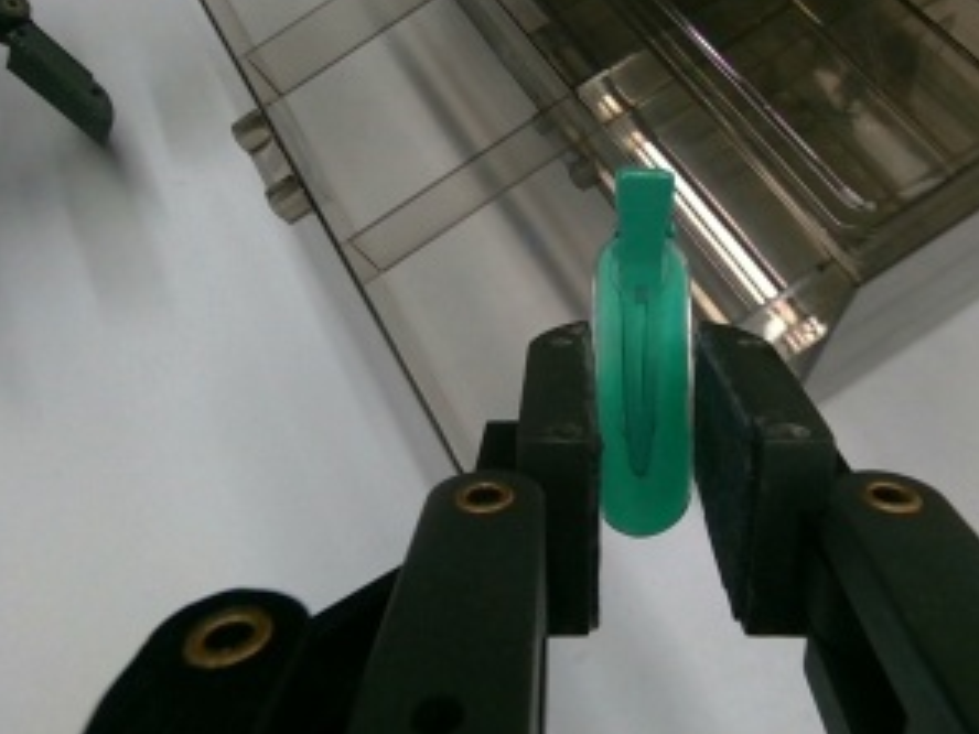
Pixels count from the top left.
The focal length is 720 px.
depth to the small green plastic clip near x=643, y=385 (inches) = 3.7
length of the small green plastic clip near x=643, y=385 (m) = 0.048
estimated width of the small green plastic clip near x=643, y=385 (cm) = 1.2
